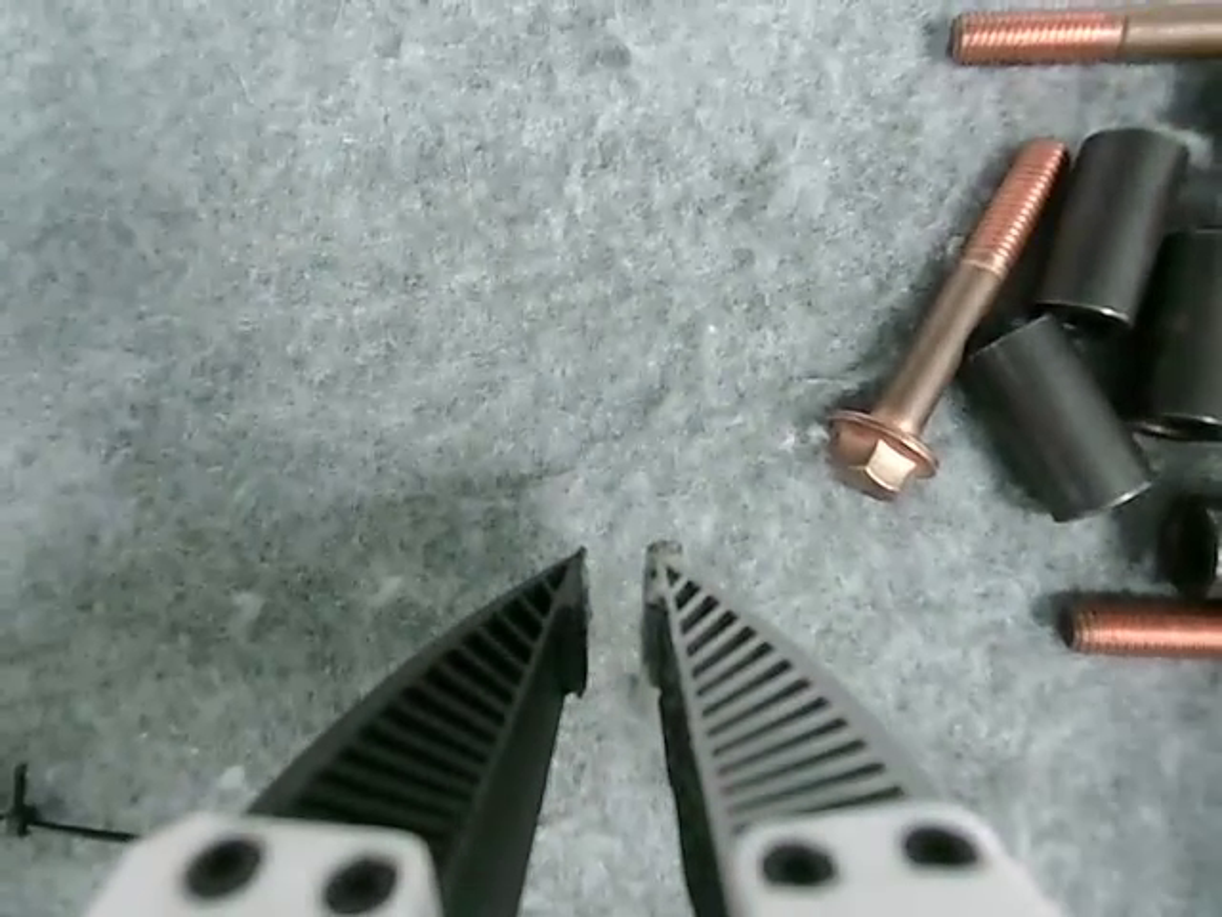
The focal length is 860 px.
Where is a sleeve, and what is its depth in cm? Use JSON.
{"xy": [1049, 413], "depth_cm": 14.8}
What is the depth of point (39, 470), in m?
0.178
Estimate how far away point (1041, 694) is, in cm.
15.5
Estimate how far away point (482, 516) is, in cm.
16.8
